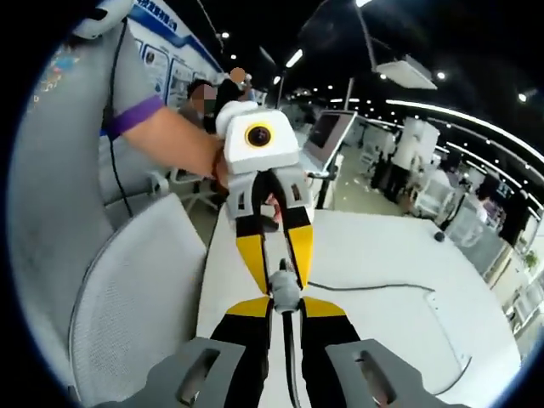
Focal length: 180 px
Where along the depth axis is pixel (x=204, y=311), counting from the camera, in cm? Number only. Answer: 26.7
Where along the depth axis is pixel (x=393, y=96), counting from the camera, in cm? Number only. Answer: 335.7
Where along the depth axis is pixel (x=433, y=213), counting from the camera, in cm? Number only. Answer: 200.8
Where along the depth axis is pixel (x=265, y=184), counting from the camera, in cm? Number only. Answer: 20.3
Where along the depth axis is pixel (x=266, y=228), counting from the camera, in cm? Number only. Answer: 49.4
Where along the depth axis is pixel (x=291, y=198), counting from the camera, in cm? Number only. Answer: 16.8
